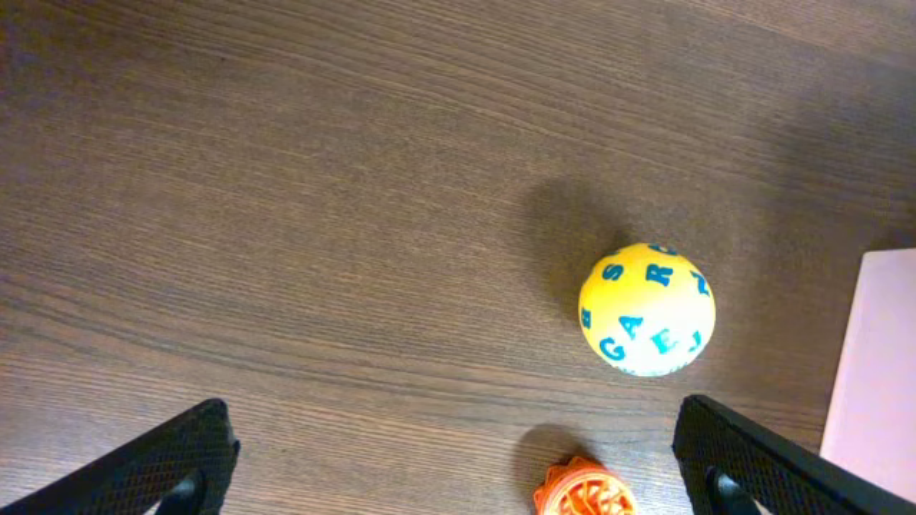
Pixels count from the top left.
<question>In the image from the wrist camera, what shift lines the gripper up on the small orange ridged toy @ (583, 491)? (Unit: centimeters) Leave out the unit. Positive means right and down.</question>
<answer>+6.5, +14.3</answer>
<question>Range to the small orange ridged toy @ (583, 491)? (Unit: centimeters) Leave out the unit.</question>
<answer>24.1</answer>
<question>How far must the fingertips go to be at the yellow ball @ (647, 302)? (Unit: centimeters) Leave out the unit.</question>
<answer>14.5</answer>
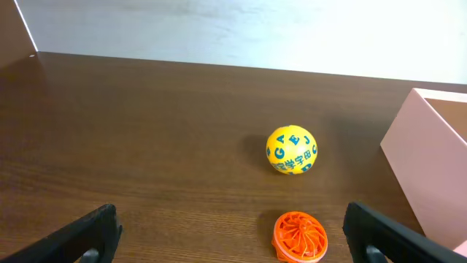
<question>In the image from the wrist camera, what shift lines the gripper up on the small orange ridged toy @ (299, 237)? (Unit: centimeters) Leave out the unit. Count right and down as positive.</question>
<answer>+6.4, +12.2</answer>
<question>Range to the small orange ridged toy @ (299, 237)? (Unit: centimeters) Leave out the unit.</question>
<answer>23.1</answer>
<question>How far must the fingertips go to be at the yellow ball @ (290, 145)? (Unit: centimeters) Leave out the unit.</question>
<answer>20.3</answer>
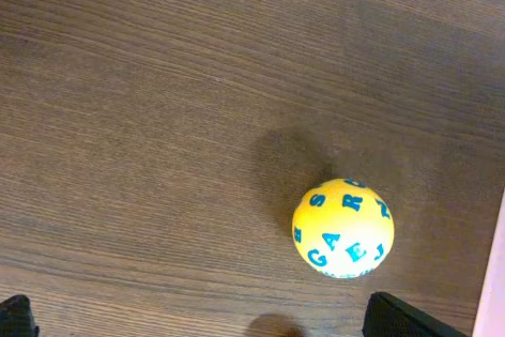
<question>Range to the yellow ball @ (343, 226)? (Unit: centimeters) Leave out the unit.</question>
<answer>21.1</answer>
